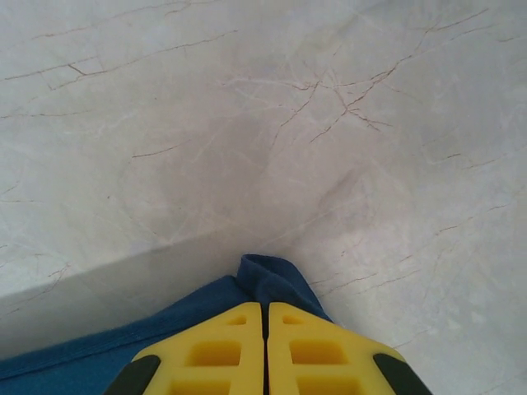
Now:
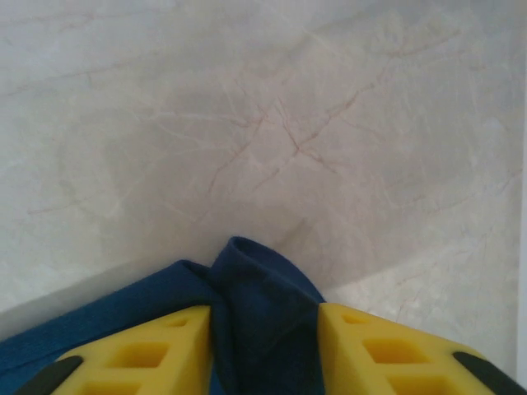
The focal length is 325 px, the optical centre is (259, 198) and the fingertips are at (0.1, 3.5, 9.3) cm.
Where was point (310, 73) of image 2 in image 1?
[357, 46]
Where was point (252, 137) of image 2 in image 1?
[309, 99]
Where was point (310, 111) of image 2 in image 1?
[357, 78]
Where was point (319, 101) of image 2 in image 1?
[365, 69]
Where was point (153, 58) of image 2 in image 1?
[233, 35]
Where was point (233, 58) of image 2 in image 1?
[294, 34]
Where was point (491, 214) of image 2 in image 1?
[523, 173]
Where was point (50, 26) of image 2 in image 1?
[159, 12]
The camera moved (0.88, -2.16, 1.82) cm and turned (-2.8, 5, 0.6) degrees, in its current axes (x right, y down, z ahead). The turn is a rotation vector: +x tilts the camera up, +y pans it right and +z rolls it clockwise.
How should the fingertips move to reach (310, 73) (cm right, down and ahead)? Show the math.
Same point in image 1: (357, 46)
Lens distortion: small
Without the rotation = (357, 46) rotated by (2.8, -5, -0.6) degrees = (327, 29)
Shift in y = 29 - 73 = -44 px
Pixels from centre = 29 - 198 = -169 px
Depth = (focal length * move down - pixels from centre * move ahead) / shift = (325 * (-2.16) - (-169) * 1.82) / (-44) = (-702 - (-307.58)) / (-44) = -394.42 / (-44) = 9.0 cm
Right of the camera = (x - centre x) * depth / focal length = (310 - 259) * 9.0 / 325 = 1.4 cm
Down from the camera = (y - centre y) * depth / focal length = (73 - 198) * 9.0 / 325 = -3.5 cm
Offset = (right, down, depth) - fingertips = (1.4, -3.5, 9.0) - (0.1, 3.5, 9.3) = (1.3, -7.0, -0.3) cm
Between the fingers? no
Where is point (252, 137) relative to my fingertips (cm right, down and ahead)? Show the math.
Same point in image 1: (309, 99)
Lens distortion: small
Without the rotation = (309, 99) rotated by (2.8, -5, -0.6) degrees = (280, 82)
Shift in y = 82 - 137 = -55 px
Pixels from centre = 82 - 198 = -116 px
Depth = (focal length * move down - pixels from centre * move ahead) / shift = (325 * (-2.16) - (-116) * 1.82) / (-55) = (-702 - (-211.12)) / (-55) = -490.88 / (-55) = 8.9 cm
Right of the camera = (x - centre x) * depth / focal length = (252 - 259) * 8.9 / 325 = -0.2 cm
Down from the camera = (y - centre y) * depth / focal length = (137 - 198) * 8.9 / 325 = -1.7 cm
Offset = (right, down, depth) - fingertips = (-0.2, -1.7, 8.9) - (0.1, 3.5, 9.3) = (-0.3, -5.2, -0.4) cm
Between the fingers? no
